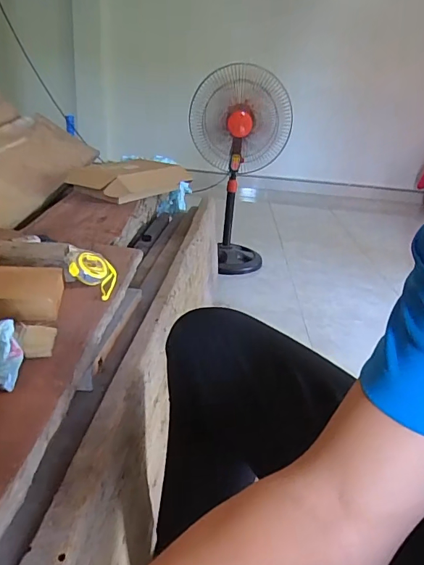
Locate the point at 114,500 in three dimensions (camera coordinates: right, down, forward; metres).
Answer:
(-0.122, 0.274, 0.523)

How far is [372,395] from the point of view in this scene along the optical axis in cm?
25.3

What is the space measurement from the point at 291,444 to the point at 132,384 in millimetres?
235

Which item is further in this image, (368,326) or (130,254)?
(368,326)

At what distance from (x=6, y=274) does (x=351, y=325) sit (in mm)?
1288

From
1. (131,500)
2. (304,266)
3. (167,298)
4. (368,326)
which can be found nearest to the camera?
(131,500)

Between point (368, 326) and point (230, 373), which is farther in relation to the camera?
point (368, 326)

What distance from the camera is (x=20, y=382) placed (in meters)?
0.489

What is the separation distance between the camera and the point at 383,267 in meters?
2.133

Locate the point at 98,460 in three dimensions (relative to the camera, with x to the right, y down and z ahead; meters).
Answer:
(-0.129, 0.204, 0.477)

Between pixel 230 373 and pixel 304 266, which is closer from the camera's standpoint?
pixel 230 373

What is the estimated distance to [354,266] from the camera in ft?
7.054

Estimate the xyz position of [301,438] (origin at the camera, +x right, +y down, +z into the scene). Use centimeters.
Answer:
(11.4, 19.7, 52.7)

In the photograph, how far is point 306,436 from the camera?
0.526 meters

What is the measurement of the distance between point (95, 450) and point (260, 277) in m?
1.484

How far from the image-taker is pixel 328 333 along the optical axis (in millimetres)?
1497

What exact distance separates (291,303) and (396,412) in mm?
1513

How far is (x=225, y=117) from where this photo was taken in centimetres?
161.2

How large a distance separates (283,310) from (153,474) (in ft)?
3.488

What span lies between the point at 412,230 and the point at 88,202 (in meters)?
2.054

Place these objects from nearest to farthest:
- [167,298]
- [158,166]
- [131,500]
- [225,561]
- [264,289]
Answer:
[225,561]
[131,500]
[167,298]
[158,166]
[264,289]

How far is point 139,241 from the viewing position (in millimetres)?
1290

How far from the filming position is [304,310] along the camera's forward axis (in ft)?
5.512
